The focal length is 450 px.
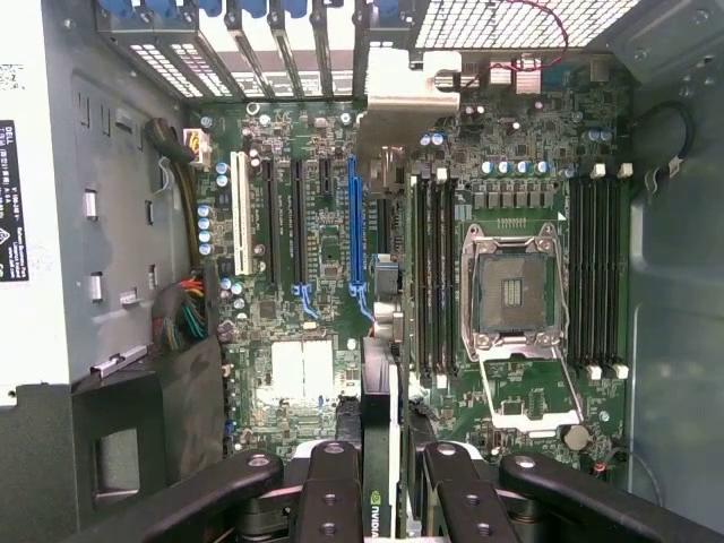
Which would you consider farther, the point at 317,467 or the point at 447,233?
the point at 447,233

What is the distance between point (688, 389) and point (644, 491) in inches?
3.89

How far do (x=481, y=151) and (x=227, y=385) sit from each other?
0.838ft

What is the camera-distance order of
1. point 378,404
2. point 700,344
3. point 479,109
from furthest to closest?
point 479,109, point 700,344, point 378,404

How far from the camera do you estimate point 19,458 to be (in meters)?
0.185

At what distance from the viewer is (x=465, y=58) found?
29.8 centimetres

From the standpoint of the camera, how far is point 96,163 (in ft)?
0.692

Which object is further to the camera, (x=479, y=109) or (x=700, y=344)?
(x=479, y=109)

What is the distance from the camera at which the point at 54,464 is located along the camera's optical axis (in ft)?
0.607

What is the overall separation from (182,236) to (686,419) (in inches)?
14.09

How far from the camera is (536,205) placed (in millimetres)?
327

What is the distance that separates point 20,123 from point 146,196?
88 millimetres

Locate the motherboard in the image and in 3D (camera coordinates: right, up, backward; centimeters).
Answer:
[328, 225], at (-2.4, 3.7, -32.7)

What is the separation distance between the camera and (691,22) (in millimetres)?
221

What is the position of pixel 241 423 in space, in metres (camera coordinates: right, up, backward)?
(-0.091, -0.111, -0.337)

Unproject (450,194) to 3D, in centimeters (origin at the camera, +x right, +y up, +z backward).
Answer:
(6.5, 6.0, -32.3)

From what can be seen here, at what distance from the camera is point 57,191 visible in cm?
18.2

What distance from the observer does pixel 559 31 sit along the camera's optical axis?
0.865 ft
